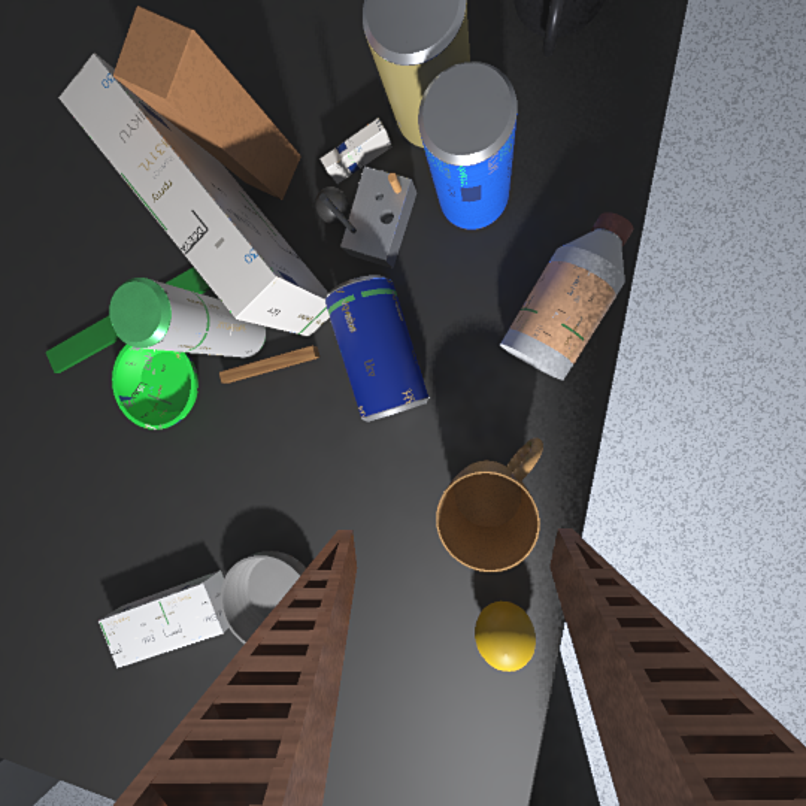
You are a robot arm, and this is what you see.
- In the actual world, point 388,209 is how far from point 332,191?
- 6cm
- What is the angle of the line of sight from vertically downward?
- 13 degrees
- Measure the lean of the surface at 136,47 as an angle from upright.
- 90 degrees
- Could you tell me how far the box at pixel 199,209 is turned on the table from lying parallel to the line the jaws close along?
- 50 degrees
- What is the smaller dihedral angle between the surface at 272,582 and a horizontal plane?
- 0 degrees
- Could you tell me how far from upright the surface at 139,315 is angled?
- 90 degrees
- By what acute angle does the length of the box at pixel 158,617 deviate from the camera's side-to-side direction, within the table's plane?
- 23 degrees
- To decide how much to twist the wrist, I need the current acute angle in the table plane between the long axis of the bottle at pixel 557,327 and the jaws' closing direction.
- 60 degrees
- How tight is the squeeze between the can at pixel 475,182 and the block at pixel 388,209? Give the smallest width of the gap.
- 2cm
